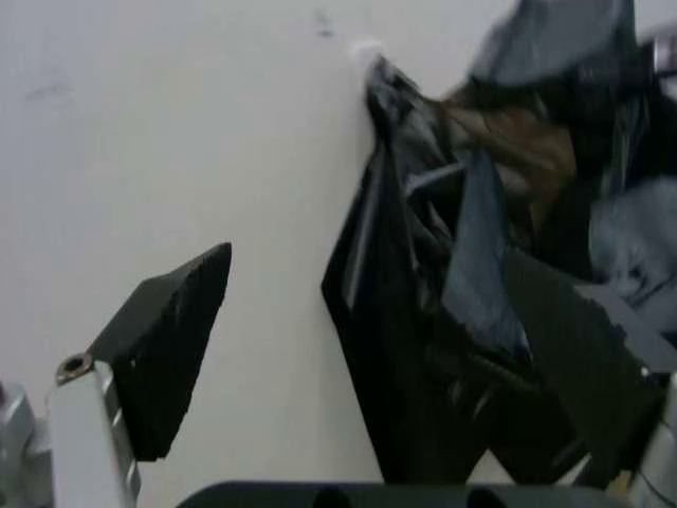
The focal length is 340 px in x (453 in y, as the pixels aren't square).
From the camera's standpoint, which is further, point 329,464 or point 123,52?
point 329,464

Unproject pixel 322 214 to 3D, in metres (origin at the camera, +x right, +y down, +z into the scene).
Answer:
(-0.017, -0.036, 0.391)

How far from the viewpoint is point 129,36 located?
317mm

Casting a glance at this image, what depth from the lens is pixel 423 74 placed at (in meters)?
0.472

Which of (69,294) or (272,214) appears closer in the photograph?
(69,294)

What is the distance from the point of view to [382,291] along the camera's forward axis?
14.52 inches

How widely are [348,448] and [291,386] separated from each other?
88 mm

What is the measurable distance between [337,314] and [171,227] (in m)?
0.178

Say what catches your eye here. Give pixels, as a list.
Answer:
- garbage bag [497, 287]

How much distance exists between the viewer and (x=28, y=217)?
275mm

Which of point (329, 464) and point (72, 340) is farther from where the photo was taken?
point (329, 464)

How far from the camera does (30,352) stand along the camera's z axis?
0.887 ft

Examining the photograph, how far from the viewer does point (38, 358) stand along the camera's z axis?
27.2 cm

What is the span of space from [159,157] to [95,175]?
0.174ft

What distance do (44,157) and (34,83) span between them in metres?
0.048

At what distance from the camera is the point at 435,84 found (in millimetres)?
480

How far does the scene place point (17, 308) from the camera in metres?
0.269

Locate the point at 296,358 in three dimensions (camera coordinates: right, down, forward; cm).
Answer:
(-4.4, 8.2, 36.7)
